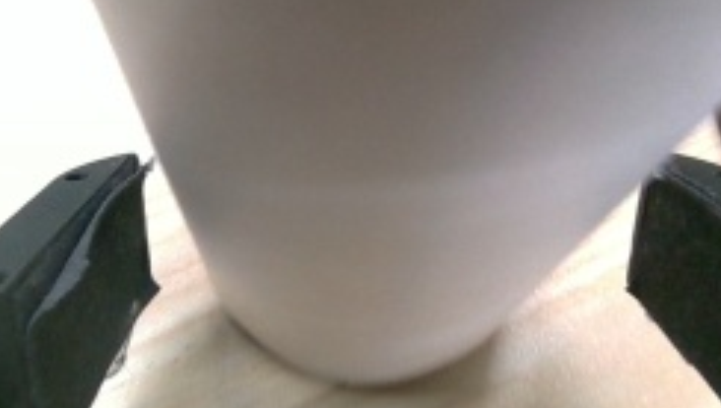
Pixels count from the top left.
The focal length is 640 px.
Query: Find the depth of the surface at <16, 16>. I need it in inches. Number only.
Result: 6.4
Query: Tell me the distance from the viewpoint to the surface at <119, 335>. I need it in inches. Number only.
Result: 3.5
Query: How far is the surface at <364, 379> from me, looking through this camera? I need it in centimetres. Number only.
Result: 11.7
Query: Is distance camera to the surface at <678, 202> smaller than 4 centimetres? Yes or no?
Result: No.
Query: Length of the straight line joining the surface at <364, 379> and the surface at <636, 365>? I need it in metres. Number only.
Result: 0.053
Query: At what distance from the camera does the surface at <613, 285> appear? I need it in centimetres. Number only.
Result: 13.6
